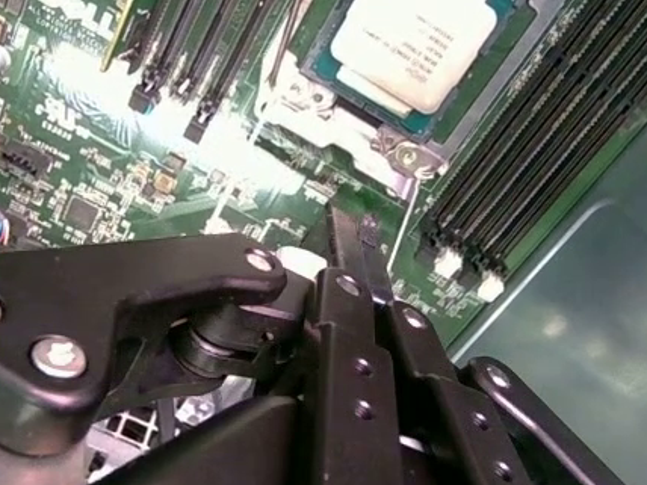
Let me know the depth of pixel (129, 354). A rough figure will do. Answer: 10 centimetres from the camera.
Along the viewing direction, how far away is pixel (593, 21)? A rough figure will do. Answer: Looks like 21 centimetres.
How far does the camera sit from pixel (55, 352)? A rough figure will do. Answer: Roughly 7 centimetres from the viewpoint.
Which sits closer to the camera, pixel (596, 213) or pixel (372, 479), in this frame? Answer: pixel (372, 479)
